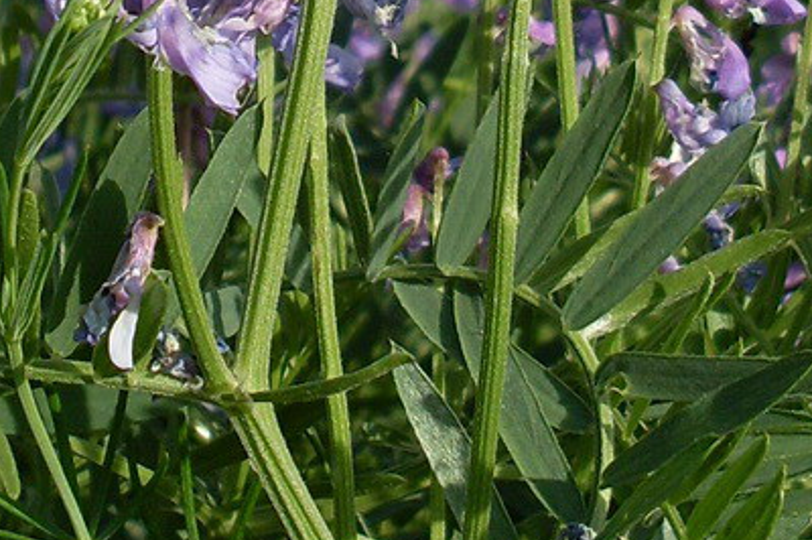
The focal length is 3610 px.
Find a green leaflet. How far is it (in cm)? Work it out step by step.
Position in the image: (654, 230)
Edge pixels: (567, 319), (760, 128)
Size in the image = √((760 - 567)² + (319 - 128)²) = 272 px
Actual size ≈ 2.1 cm
Distance from the camera = focal length · actual size / size in the image = 3610 · 2.1 / 272 = 27.9 cm
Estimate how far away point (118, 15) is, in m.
0.271
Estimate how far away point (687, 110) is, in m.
0.309
